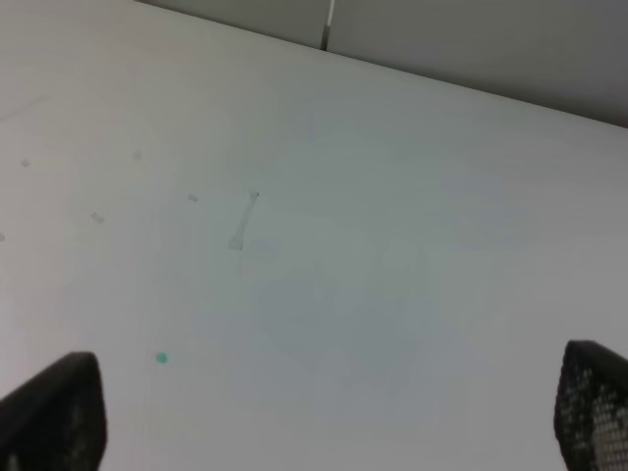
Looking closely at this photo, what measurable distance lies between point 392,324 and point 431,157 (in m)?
0.202

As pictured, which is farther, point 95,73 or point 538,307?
point 95,73

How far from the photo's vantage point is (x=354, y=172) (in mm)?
552

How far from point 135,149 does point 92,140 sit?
38 mm

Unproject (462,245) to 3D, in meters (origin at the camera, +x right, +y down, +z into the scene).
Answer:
(0.126, 0.008, 0.512)

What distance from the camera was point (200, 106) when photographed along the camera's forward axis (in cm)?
57.9

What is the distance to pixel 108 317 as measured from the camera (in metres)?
0.418

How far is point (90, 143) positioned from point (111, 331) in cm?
19.1

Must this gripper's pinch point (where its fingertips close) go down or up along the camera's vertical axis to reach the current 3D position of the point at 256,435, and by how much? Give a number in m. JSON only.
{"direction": "down", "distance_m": 0.096}

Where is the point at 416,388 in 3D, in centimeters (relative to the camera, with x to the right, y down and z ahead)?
(7.0, 10.6, 41.8)

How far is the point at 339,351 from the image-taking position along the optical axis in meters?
0.427

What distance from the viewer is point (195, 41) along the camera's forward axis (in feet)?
2.118

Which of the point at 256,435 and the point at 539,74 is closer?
the point at 256,435

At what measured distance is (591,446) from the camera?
0.117 m

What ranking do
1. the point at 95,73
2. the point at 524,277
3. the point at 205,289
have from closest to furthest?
the point at 205,289
the point at 524,277
the point at 95,73

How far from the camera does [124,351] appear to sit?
404 millimetres

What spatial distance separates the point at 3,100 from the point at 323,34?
325 millimetres

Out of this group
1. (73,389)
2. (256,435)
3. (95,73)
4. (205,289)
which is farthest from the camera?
(95,73)

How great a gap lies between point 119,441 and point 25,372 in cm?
7.8

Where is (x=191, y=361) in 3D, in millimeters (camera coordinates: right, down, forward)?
(-84, 85, 406)

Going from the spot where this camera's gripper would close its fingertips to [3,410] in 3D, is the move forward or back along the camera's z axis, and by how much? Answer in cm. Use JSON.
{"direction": "back", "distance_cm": 2.5}

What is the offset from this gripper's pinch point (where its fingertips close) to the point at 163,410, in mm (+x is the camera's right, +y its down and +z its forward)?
(-99, 81, 262)

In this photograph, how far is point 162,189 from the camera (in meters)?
0.501

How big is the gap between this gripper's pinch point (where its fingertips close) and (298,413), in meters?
0.286

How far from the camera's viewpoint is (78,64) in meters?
0.591

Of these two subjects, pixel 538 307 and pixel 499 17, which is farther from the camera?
pixel 499 17

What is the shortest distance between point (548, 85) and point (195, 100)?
371mm
